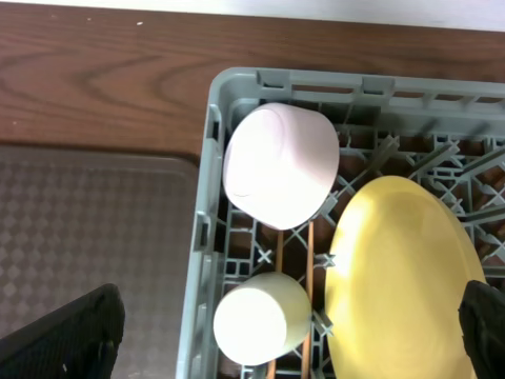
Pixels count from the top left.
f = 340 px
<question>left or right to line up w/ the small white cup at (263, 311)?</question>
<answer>left</answer>
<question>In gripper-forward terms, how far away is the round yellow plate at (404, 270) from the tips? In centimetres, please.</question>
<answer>12.9</answer>
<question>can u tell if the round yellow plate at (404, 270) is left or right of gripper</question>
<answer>right</answer>
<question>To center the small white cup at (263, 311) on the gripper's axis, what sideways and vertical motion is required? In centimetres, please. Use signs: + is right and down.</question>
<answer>-1.7, 11.9</answer>
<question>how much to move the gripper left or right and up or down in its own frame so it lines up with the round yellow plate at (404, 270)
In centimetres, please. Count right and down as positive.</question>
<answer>8.6, 8.5</answer>
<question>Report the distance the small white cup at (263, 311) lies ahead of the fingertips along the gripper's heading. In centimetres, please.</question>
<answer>12.2</answer>
